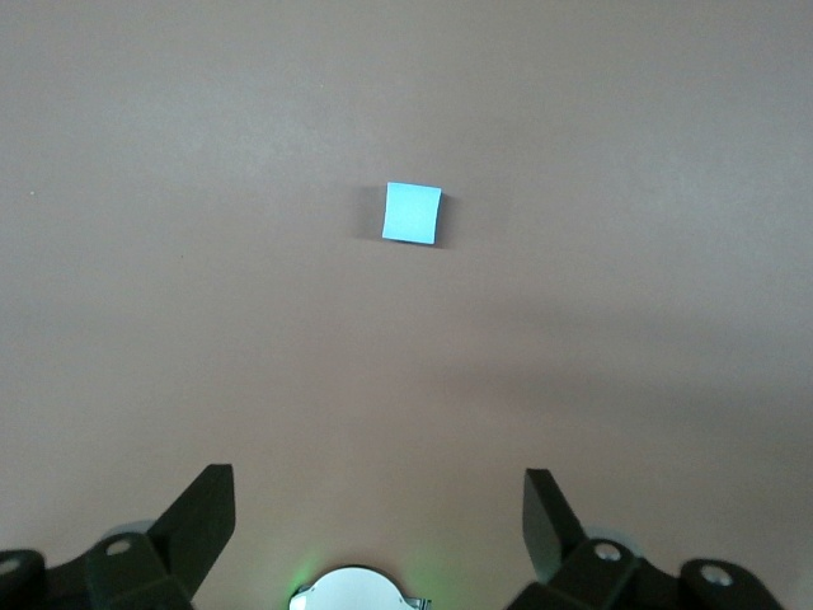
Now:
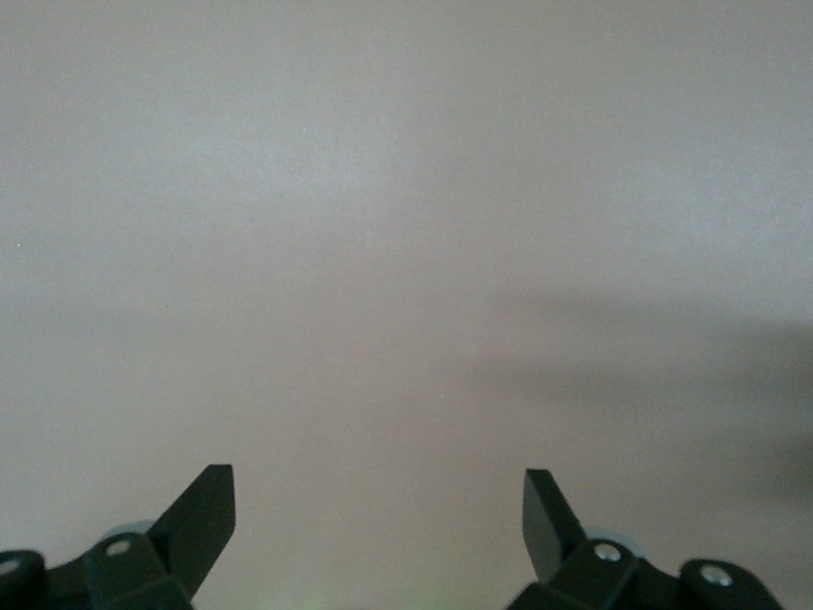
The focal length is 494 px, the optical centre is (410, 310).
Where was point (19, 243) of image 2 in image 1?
[33, 191]
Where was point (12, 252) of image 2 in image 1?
[25, 200]
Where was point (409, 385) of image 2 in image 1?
[416, 334]
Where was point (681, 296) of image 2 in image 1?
[668, 252]
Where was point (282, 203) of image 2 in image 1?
[298, 157]
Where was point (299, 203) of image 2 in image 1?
[314, 158]
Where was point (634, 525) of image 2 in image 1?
[621, 465]
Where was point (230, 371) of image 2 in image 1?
[243, 320]
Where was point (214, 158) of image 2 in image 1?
[231, 111]
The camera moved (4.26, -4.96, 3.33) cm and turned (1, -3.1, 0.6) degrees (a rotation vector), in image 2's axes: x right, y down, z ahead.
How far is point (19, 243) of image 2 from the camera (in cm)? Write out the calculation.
Same point in image 1: (33, 191)
Lens distortion: small
Corrected for the turn = (33, 191) rotated by (-1, 3.1, -0.6) degrees = (74, 208)
Shift in x = 74 - 19 = 55 px
Pixels from centre = 74 - 410 = -336 px
Depth = (focal length × move right - pixels from centre × move ahead) / shift = (494 × 4.26 - (-336) × 3.33) / 55 = (2104.44 - (-1118.88)) / 55 = 3223.32 / 55 = 58.6 cm
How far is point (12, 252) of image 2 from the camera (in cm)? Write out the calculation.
Same point in image 1: (25, 200)
Lens distortion: small
Corrected for the turn = (25, 200) rotated by (-1, 3.1, -0.6) degrees = (66, 217)
Shift in x = 66 - 12 = 54 px
Pixels from centre = 66 - 410 = -344 px
Depth = (focal length × move right - pixels from centre × move ahead) / shift = (494 × 4.26 - (-344) × 3.33) / 54 = (2104.44 - (-1145.52)) / 54 = 3249.96 / 54 = 60.2 cm
